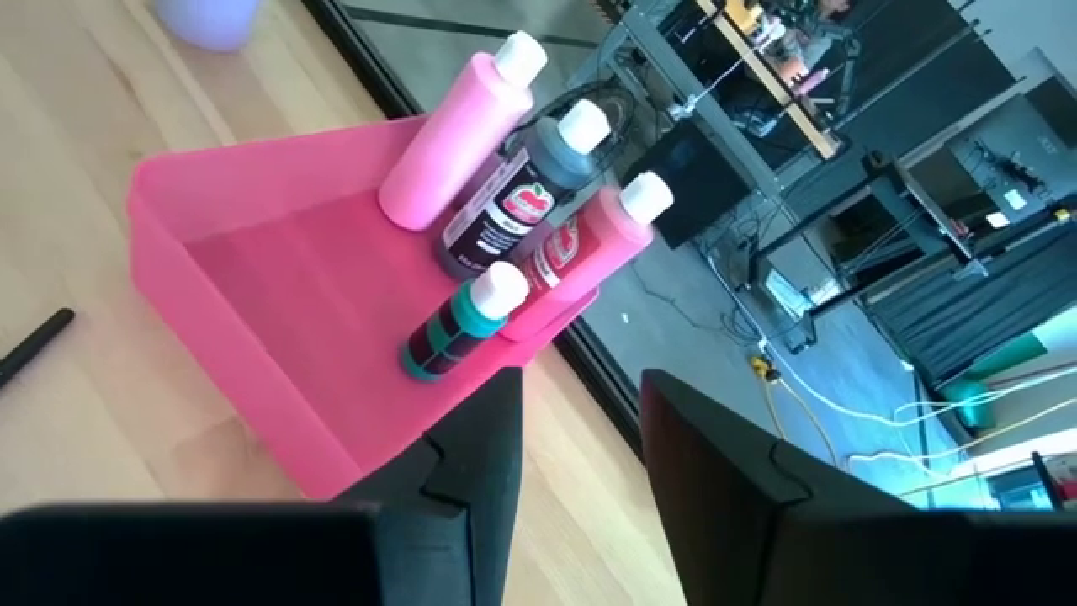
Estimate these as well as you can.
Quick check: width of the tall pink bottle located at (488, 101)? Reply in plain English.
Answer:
The real width of the tall pink bottle located at (488, 101) is roughly 4.5 centimetres.
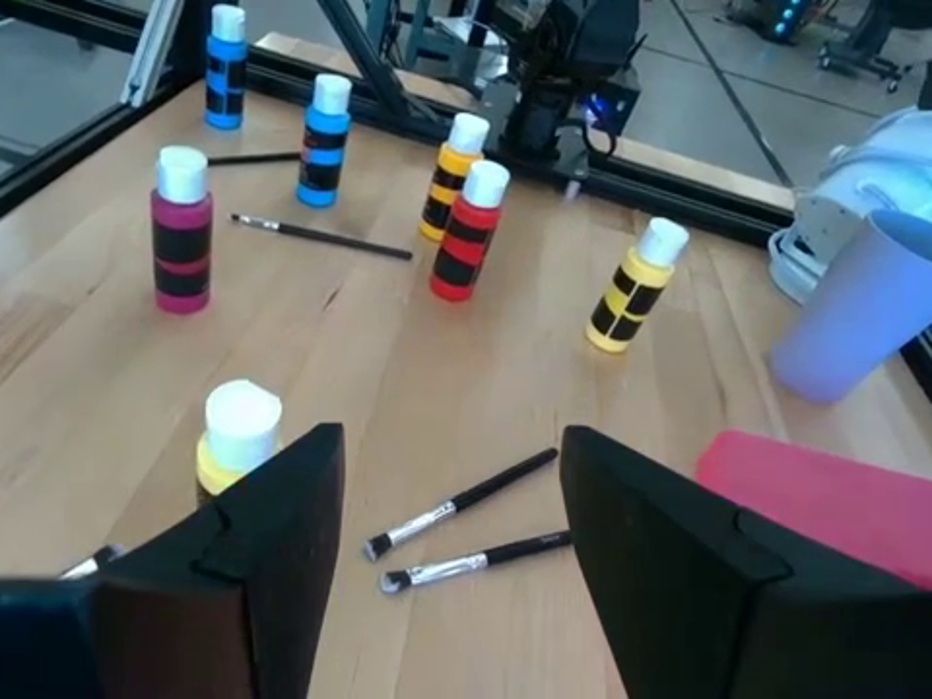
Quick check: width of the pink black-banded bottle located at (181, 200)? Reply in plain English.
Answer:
The real width of the pink black-banded bottle located at (181, 200) is roughly 3.1 centimetres.
